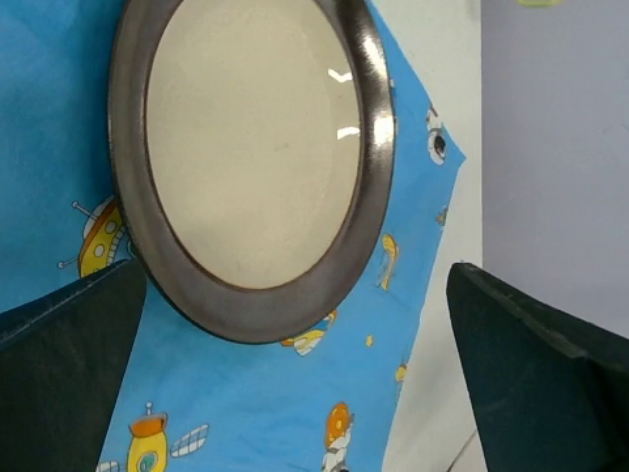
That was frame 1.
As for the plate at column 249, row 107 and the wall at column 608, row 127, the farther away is the wall.
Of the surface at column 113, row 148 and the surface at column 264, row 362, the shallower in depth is the surface at column 113, row 148.
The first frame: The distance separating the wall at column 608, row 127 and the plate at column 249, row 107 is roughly 0.49 metres.
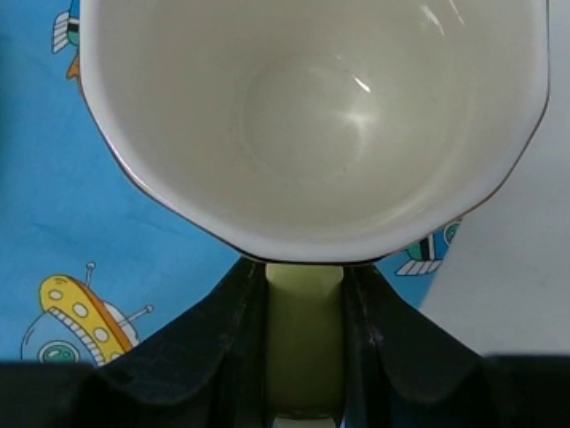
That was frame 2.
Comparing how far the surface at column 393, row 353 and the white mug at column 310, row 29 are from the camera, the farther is the white mug at column 310, row 29.
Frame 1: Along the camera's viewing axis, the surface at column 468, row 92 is 0.56 metres out.
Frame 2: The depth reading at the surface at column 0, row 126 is 0.24 metres.
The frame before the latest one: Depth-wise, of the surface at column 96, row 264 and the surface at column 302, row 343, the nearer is the surface at column 96, row 264.
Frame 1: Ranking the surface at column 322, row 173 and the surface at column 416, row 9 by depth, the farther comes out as the surface at column 416, row 9.
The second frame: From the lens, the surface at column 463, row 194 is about 0.11 metres away.
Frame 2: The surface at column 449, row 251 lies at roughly 0.24 metres from the camera.
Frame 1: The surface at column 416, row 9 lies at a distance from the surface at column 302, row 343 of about 0.31 metres.
